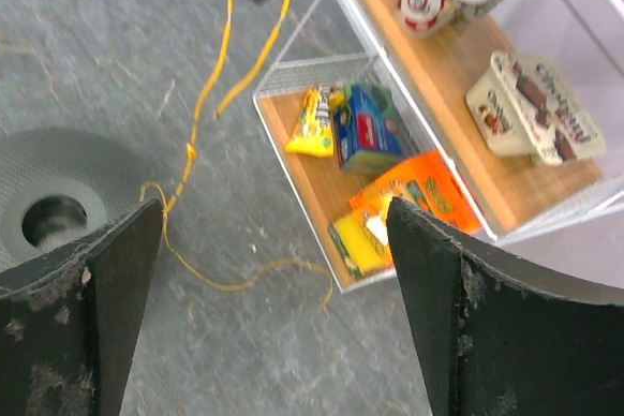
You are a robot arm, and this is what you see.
Does the TCP fall short of the yellow candy bag at <313, 134> after 0.2 m along its heading? Answer in JSON.
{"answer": true}
left or right for the yellow candy bag at <313, 134>
Answer in JSON.
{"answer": "right"}
fingers to the perforated spool at <25, 168> how far
[m] Answer in JSON.
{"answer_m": 0.345}
